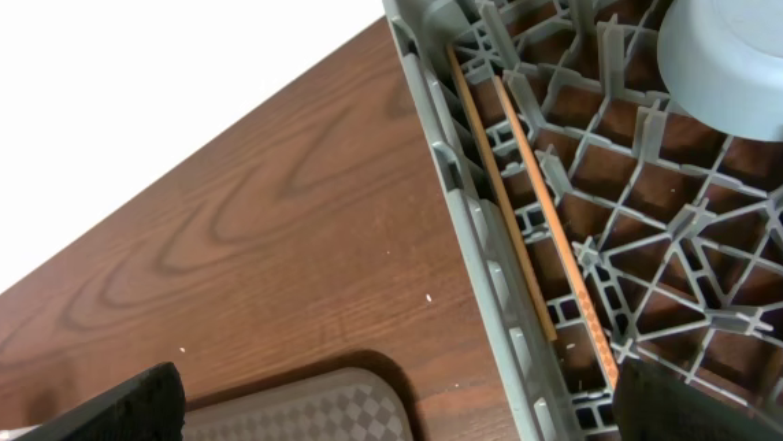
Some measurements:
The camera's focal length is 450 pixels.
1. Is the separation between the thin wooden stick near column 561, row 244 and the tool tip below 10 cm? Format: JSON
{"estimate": false}
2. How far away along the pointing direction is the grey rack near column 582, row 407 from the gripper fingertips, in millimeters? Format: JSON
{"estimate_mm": 139}
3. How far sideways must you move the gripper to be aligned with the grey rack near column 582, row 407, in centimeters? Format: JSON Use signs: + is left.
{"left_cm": -12.2}
